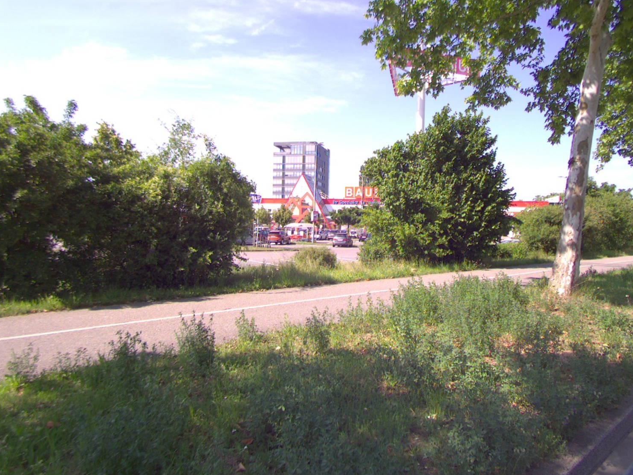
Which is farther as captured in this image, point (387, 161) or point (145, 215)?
point (387, 161)

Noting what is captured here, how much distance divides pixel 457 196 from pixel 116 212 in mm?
12939

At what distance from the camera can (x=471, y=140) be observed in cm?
1753

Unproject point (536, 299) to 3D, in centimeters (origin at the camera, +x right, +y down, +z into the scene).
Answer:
(406, 110, 773)

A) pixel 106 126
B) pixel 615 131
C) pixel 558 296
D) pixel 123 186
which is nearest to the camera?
pixel 558 296

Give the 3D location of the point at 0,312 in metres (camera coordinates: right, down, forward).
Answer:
(-5.20, 1.19, 7.11)

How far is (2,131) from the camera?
7917 mm

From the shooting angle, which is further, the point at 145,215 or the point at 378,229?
the point at 378,229

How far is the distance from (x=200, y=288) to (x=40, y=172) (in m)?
3.86

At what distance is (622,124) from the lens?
18178mm

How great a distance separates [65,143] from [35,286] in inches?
128

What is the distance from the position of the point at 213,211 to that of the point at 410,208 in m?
8.66

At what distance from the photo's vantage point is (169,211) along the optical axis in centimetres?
968

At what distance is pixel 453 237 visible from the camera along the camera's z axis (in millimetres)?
17892

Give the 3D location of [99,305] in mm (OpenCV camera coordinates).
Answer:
(-4075, 1223, 8079)

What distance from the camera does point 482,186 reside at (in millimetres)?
17096

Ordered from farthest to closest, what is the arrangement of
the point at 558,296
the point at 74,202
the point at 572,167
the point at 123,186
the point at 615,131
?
the point at 615,131, the point at 123,186, the point at 74,202, the point at 572,167, the point at 558,296

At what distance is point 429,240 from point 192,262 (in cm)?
912

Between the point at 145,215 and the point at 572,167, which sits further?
the point at 145,215

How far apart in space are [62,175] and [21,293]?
229cm

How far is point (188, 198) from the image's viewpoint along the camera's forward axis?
1090cm

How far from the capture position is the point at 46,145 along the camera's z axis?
27.5 ft

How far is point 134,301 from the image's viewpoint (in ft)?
27.9
